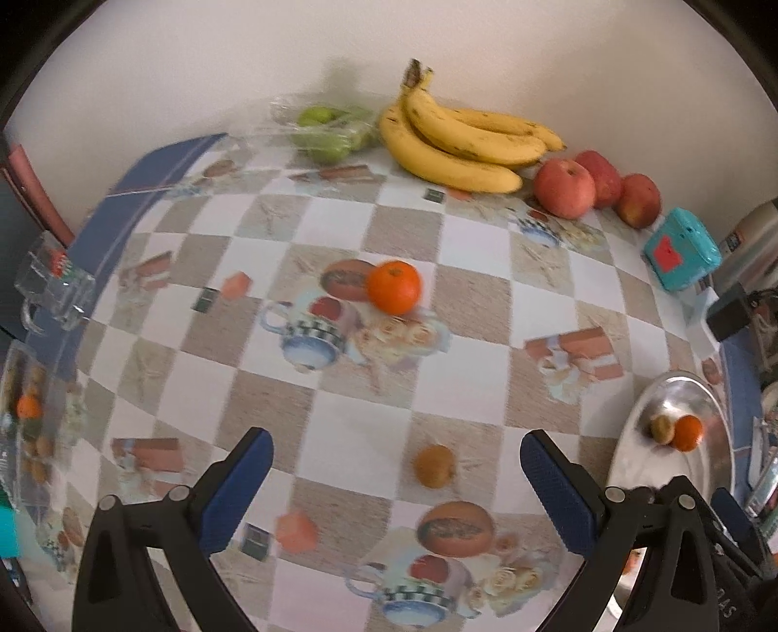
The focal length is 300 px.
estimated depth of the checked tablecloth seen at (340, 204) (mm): 272
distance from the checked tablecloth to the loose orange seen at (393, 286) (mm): 133
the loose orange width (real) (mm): 41
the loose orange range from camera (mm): 202
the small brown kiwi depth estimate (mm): 163
